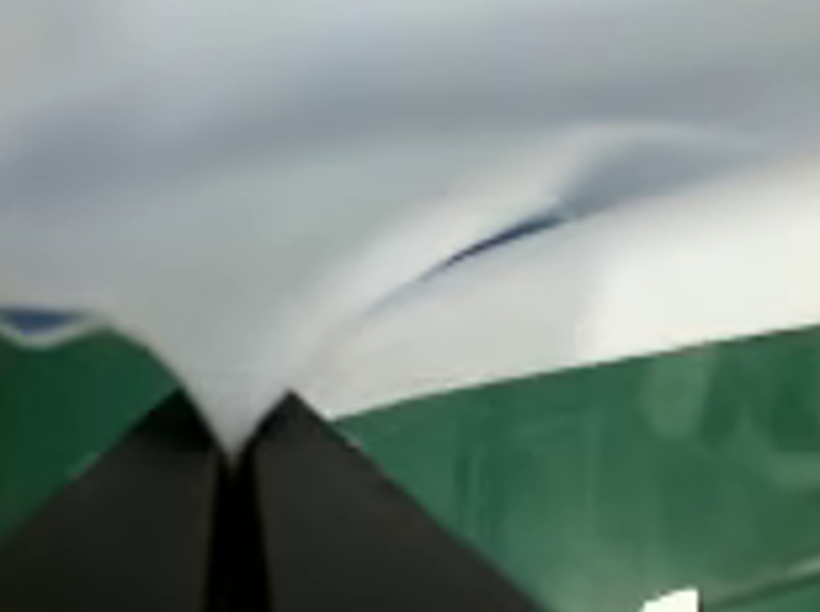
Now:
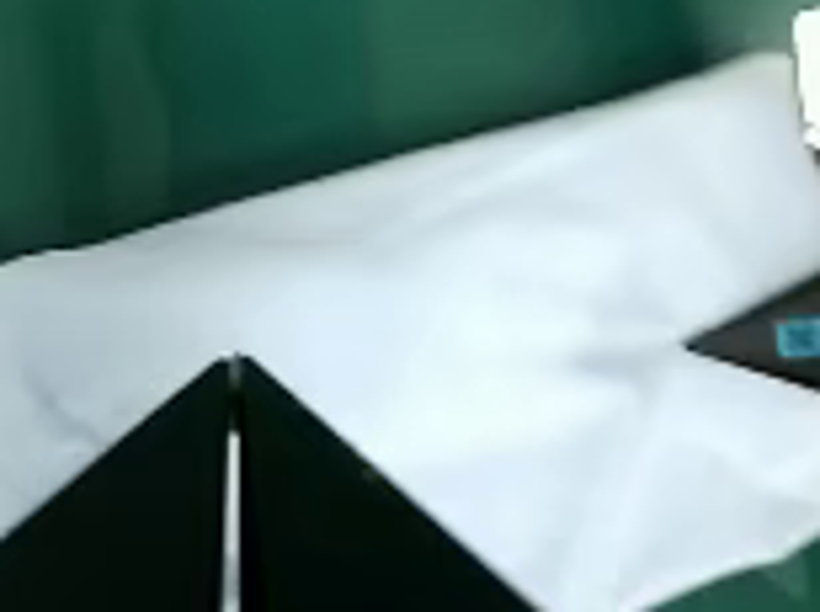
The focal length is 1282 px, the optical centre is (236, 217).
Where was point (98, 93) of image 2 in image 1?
out of view
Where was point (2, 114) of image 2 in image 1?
out of view
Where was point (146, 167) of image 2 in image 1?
out of view
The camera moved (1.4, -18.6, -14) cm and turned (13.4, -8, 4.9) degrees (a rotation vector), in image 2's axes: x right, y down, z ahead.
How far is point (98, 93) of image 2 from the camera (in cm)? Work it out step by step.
Match in image 1: out of view, so can't triangulate
Depth by eye ≈ 42.9 cm
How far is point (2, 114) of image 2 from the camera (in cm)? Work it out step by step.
Match in image 1: out of view, so can't triangulate
Depth by eye ≈ 42.1 cm
